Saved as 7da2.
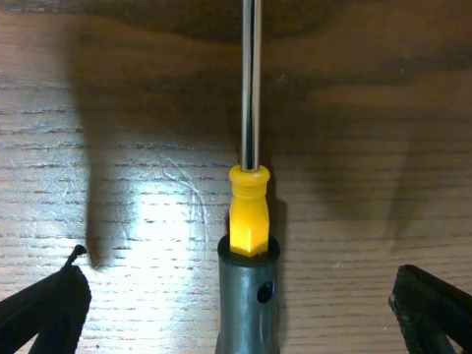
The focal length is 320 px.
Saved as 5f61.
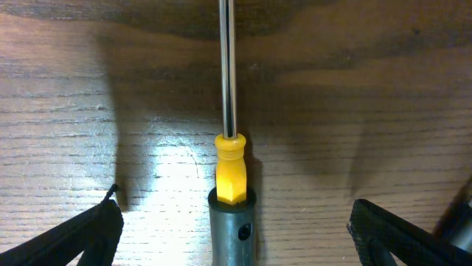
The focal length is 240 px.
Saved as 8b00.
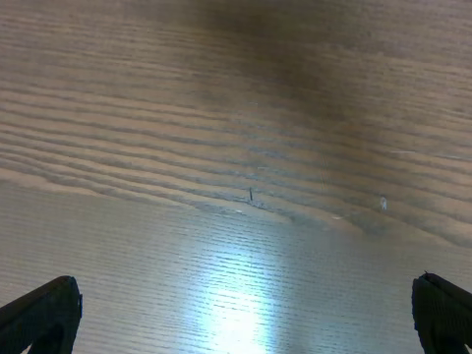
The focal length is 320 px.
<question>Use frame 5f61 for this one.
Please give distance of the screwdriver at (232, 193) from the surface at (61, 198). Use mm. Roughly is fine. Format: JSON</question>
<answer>{"estimate_mm": 73}</answer>
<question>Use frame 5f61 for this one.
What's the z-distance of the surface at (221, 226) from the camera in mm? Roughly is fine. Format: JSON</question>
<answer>{"estimate_mm": 85}</answer>
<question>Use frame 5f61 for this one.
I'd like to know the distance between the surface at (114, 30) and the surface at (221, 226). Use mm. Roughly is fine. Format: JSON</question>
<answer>{"estimate_mm": 74}</answer>
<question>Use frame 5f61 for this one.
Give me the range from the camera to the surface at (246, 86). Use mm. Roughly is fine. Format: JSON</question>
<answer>{"estimate_mm": 82}</answer>
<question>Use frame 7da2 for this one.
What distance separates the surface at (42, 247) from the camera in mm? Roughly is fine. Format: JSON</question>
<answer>{"estimate_mm": 100}</answer>
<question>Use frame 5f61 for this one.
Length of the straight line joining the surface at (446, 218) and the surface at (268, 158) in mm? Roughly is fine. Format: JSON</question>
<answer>{"estimate_mm": 92}</answer>
